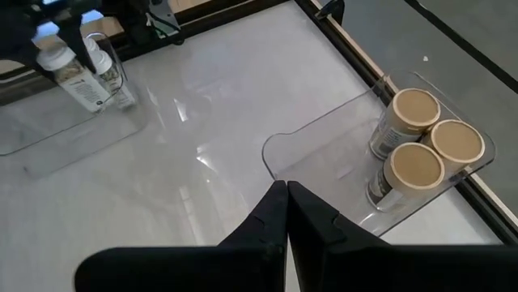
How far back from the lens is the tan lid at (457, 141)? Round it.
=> 12 inches.
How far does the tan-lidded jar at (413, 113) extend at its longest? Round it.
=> 5 inches.
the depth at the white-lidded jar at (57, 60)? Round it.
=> 13 inches.
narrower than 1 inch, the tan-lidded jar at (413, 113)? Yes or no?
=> No.
